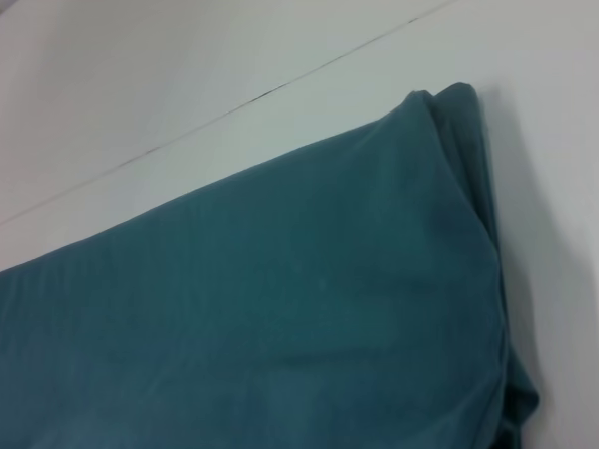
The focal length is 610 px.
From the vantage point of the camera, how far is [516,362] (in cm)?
21.7

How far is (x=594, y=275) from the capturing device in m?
0.219

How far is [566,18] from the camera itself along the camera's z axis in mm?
291

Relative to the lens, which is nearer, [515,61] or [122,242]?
[515,61]

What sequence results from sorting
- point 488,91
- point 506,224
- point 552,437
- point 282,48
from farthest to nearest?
point 282,48, point 488,91, point 506,224, point 552,437

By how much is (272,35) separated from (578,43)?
0.238m

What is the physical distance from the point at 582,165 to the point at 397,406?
0.395ft

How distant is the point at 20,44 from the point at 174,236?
0.674 metres

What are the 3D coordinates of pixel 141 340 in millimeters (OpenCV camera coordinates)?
(-90, 66, 347)

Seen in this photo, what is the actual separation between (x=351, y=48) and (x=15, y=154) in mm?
436

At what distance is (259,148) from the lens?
0.387 m

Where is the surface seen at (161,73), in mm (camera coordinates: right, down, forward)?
(-122, -133, 543)

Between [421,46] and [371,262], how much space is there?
0.475ft

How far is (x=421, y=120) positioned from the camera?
0.925 feet

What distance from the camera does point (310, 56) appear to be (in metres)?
0.410

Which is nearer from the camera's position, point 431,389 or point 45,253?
point 431,389

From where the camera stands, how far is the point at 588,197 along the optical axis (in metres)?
0.236

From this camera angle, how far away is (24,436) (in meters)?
0.359

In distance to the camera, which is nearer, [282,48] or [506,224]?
[506,224]

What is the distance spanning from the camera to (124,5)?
71.0 cm

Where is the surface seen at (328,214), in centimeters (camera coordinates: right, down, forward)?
(1.4, -0.5, 29.9)

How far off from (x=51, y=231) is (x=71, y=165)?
3.04 inches

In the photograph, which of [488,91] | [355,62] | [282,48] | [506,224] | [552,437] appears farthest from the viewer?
[282,48]
